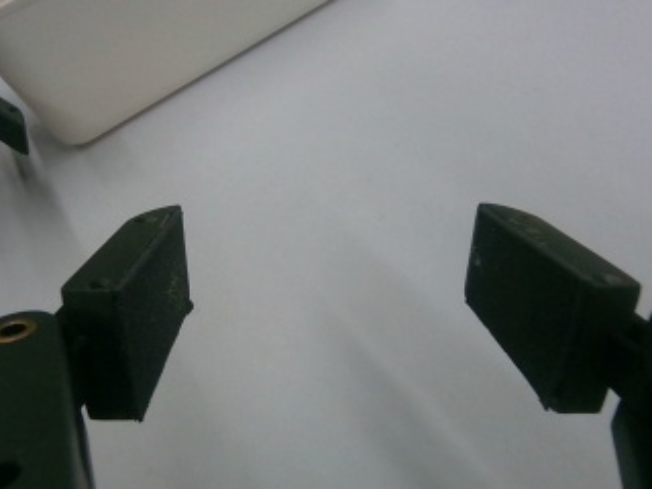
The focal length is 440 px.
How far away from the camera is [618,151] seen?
0.707ft

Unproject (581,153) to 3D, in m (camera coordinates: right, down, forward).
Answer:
(0.121, -0.043, 0.218)

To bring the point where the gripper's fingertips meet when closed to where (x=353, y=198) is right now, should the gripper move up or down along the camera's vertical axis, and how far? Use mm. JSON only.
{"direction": "up", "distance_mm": 32}

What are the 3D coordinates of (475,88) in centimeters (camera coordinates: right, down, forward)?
(8.5, -8.9, 25.9)

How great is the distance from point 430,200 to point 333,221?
0.047 m

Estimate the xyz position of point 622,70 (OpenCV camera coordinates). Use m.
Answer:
(0.159, -0.094, 0.248)

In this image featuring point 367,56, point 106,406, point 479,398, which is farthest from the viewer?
point 367,56

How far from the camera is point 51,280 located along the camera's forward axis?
0.226m

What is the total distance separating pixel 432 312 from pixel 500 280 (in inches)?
3.36

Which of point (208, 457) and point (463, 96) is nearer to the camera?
point (208, 457)

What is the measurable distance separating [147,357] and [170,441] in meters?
0.106

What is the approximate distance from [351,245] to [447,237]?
0.140 feet

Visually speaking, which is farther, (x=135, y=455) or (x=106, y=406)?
(x=135, y=455)

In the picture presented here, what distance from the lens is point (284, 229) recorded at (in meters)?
0.220

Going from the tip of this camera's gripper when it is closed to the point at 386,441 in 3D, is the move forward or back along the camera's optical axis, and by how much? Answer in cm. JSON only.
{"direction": "forward", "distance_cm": 4.1}

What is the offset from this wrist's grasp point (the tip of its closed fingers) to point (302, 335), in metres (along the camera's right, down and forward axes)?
(-0.011, 0.029, 0.071)

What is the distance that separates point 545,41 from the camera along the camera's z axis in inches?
10.83

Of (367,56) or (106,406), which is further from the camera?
(367,56)

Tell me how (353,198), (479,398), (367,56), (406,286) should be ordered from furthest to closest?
(367,56) > (353,198) > (406,286) > (479,398)

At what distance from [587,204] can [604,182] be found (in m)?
0.016

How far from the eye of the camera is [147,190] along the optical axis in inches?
10.08

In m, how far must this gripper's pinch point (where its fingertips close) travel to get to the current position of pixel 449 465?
0.082

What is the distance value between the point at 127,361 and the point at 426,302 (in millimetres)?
134

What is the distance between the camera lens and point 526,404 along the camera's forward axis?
0.154 m

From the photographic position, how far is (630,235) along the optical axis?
0.189m

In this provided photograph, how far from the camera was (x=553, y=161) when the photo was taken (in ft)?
0.716

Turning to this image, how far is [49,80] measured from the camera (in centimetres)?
24.7
